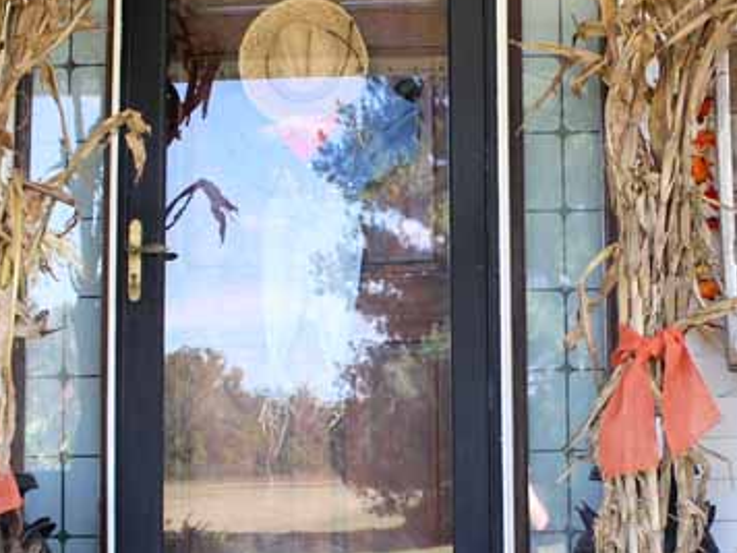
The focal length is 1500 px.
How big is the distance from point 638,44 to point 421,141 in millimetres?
842

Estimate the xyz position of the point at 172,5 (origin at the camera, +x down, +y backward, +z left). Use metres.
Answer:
(-0.78, -4.38, 0.56)

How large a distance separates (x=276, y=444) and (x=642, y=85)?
1.43 m

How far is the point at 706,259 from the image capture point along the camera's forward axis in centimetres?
378

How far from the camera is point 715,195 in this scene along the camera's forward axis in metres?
4.09

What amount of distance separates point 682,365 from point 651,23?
2.78 ft

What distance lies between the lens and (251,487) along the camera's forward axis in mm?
4199

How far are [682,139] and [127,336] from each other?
5.28ft

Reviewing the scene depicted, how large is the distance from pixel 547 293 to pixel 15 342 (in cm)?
150

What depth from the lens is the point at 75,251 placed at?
4314mm

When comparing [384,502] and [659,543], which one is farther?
[384,502]

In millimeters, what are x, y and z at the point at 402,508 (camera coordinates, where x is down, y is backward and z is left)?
(640, -4134, -94)

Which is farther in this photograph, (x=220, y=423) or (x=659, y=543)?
(x=220, y=423)

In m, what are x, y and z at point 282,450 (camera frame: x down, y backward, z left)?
(0.49, -4.21, 0.24)

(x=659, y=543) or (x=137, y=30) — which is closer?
(x=659, y=543)

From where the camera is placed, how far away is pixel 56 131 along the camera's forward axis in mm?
4447

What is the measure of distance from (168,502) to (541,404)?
42.1 inches

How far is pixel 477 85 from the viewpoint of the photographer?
4220mm

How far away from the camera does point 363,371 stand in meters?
4.21

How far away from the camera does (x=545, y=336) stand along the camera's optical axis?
166 inches

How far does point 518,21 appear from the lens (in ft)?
14.2
